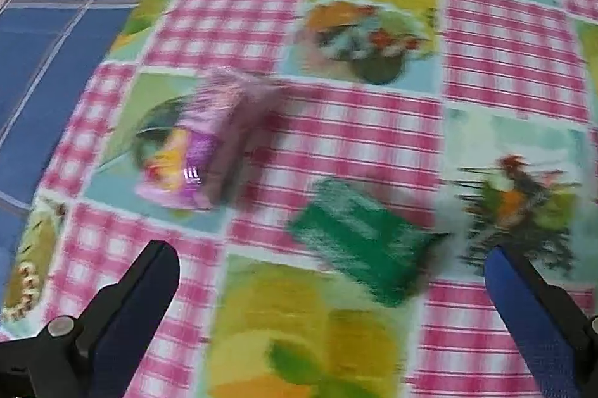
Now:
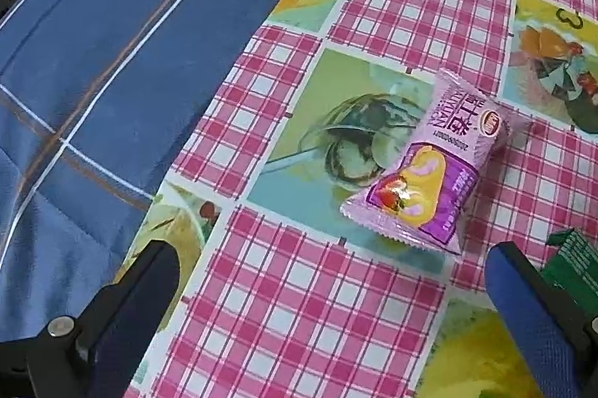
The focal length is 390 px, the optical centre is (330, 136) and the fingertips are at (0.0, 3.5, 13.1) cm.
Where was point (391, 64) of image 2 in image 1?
[185, 71]
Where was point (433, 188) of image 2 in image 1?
[179, 160]
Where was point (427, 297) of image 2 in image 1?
[208, 254]
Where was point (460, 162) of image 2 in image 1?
[199, 134]
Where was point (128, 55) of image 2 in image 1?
[17, 111]
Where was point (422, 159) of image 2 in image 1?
[173, 139]
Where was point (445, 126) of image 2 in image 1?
[193, 109]
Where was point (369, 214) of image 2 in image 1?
[150, 190]
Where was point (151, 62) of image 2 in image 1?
[31, 114]
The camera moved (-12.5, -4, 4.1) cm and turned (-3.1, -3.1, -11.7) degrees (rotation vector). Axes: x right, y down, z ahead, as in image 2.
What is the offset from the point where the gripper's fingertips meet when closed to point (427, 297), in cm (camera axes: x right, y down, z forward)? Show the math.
Same point in image 1: (208, 254)
Lens distortion: too large to triangulate
Estimated depth ≈ 18.9 cm
Right of the camera ≈ 5.2 cm
Down from the camera ≈ 8.5 cm
Offset = (right, down, depth) - fingertips = (5.2, 8.5, 18.9) - (0.0, 3.5, 13.1) = (5.2, 5.0, 5.8) cm
Would closing now pinch that exact spot? no
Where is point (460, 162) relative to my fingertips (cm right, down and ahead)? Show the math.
Same point in image 1: (199, 134)
Lens distortion: small
Without the rotation = (199, 134) rotated by (3.1, 3.1, 11.7) degrees = (227, 89)
Parallax in x = 227 - 460 = -233 px
Pixels from centre = 227 - 330 = -103 px
Depth = (focal length × move right - pixels from centre × move ahead) / parallax = (390 × (-12.5) - (-103) × 4.1) / (-233) = (-4875 - (-422.3)) / (-233) = -4452.7 / (-233) = 19.1 cm
Right of the camera ≈ 6.6 cm
Down from the camera ≈ 1.3 cm
Offset = (right, down, depth) - fingertips = (6.6, 1.3, 19.1) - (0.0, 3.5, 13.1) = (6.6, -2.2, 6.0) cm
Would closing now pinch that exact spot? no
